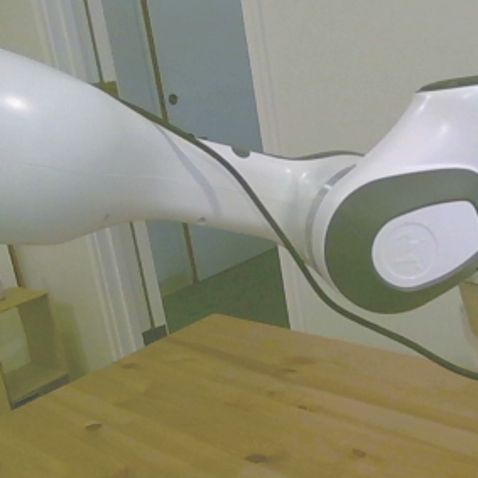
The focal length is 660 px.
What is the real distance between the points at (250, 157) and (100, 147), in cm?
14.2
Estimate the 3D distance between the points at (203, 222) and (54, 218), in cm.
13.9
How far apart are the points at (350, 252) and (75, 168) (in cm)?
15.9
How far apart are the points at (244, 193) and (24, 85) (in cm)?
18.1
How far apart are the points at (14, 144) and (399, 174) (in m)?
0.210
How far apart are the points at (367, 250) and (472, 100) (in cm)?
11.2
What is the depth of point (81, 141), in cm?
35.2
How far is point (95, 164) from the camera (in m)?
0.363
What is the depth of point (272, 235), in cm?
50.5
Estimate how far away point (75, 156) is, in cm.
34.9
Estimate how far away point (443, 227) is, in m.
0.389
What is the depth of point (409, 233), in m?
0.387
